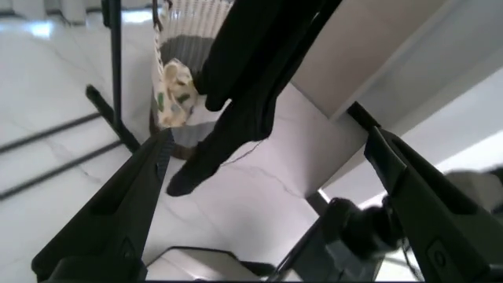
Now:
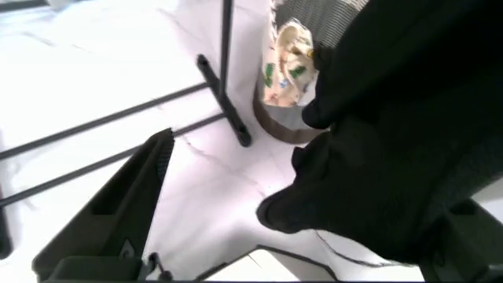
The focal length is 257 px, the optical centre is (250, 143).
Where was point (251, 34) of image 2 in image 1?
[141, 65]
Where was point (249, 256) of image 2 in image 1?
[162, 258]
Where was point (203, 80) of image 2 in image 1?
[95, 110]
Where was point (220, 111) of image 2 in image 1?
[116, 138]
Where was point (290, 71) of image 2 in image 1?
[177, 98]
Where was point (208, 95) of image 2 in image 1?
[102, 124]
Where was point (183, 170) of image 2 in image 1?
[82, 201]
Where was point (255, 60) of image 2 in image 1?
[148, 89]
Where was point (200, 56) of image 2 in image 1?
[90, 87]
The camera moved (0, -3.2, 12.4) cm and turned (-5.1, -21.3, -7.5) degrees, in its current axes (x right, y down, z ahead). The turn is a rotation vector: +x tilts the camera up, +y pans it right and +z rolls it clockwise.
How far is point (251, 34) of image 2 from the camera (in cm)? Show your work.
Match in image 1: (141, 65)
Lens distortion: small
Without the rotation = (141, 65) rotated by (5.1, 21.3, 7.5) degrees = (252, 39)
Parallax in y = 39 - 34 = 5 px, too small to triangulate
Estimated depth: about 110.9 cm
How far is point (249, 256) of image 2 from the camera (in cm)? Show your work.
Match in image 1: (162, 258)
Lens distortion: small
Without the rotation = (162, 258) rotated by (5.1, 21.3, 7.5) degrees = (250, 220)
Parallax in y = 220 - 256 = -36 px
Pixels from centre = 220 - 143 = 77 px
Depth = (focal length * move down - pixels from centre * move ahead) / parallax = (257 * (-3.2) - 77 * 12.4) / (-36) = (-822.4 - 954.8) / (-36) = -1777.2 / (-36) = 49.4 cm
